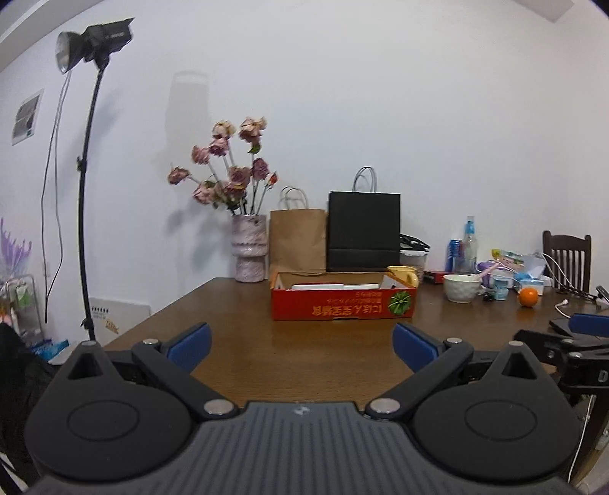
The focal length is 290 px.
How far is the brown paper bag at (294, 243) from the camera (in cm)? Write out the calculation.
True span: about 20.9 cm
Endpoints: (269, 243), (325, 244)
Apparent span = sqrt((325 - 269)^2 + (244 - 243)^2) = 56 px
Depth = focal length * true span / apparent span = 290 * 20.9 / 56 = 108.2 cm
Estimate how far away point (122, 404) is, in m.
0.051
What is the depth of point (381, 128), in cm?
103.1
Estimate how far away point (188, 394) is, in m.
0.063
